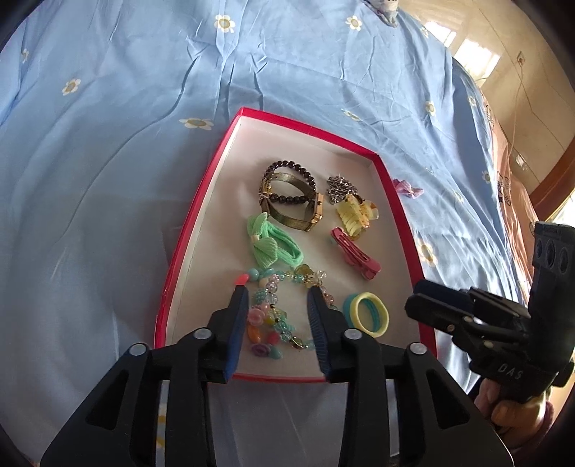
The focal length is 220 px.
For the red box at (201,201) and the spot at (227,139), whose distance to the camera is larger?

the spot at (227,139)

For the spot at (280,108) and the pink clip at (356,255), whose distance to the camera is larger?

the spot at (280,108)

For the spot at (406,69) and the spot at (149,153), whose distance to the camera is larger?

the spot at (406,69)

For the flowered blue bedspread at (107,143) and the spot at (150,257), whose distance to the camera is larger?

the flowered blue bedspread at (107,143)

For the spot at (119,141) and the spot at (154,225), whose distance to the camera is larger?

the spot at (119,141)

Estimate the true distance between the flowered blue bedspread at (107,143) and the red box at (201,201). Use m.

0.151 metres

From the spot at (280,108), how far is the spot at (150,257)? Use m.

0.286 metres

